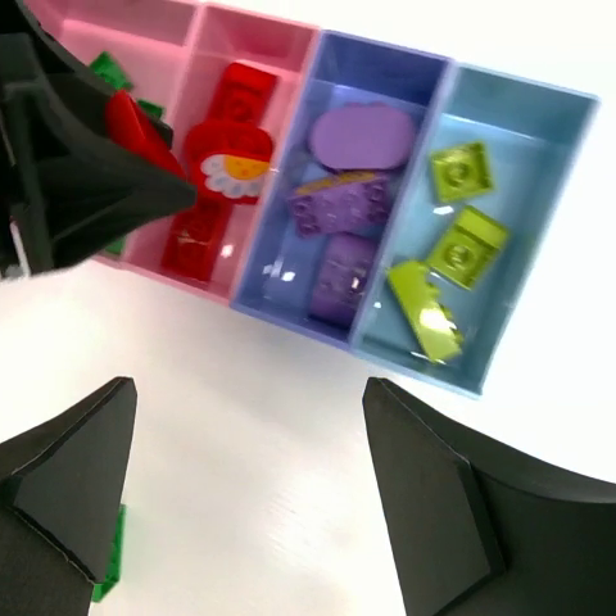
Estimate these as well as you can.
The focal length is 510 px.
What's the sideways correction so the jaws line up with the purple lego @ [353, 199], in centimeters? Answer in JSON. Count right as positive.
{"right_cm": 6.5}
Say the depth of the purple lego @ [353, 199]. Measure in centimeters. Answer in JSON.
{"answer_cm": 31.8}
